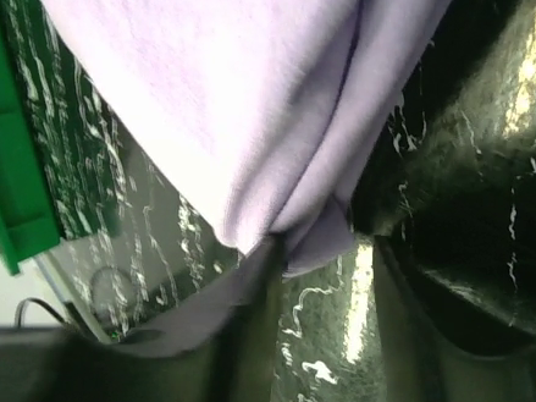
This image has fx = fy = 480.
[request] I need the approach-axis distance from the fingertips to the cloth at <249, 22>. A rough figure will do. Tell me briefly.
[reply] 0.02m.
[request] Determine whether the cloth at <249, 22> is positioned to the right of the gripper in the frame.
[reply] no
